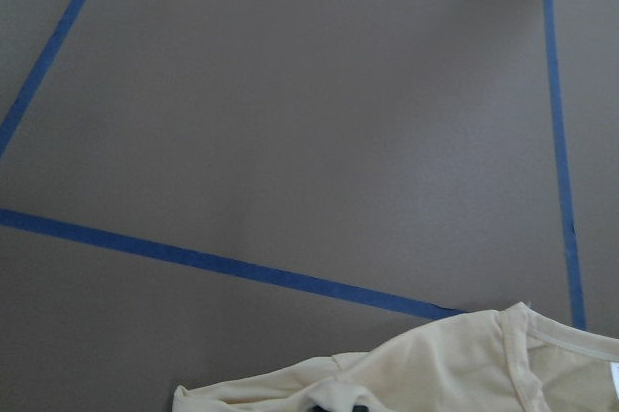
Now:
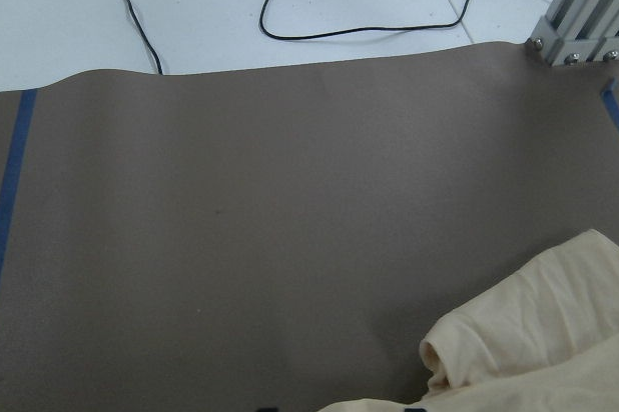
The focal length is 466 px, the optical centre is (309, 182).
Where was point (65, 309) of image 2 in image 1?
out of view
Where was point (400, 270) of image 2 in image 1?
[352, 17]
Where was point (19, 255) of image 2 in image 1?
out of view
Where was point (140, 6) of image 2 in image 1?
out of view
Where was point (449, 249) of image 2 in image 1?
[388, 19]
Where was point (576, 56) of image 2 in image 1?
out of view
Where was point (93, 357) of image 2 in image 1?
out of view
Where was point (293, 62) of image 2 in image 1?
out of view
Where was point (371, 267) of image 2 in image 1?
[335, 9]
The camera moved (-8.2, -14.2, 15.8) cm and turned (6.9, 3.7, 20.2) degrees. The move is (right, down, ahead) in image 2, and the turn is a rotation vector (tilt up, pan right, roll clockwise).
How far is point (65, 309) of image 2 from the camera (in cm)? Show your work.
Same point in image 1: out of view, so can't triangulate
Depth ~ 23.6 cm
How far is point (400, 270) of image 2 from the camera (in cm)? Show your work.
Same point in image 1: (352, 17)
Lens distortion: small
Without the rotation = (352, 17) rotated by (-6.9, -3.7, -20.2) degrees = (274, 77)
Disparity in y = 77 - 270 = -193 px
Pixels from centre = 77 - 182 = -105 px
Depth = (focal length * move down - pixels from centre * move ahead) / disparity = (466 * (-14.2) - (-105) * 15.8) / (-193) = (-6617.2 - (-1659)) / (-193) = -4958.2 / (-193) = 25.7 cm
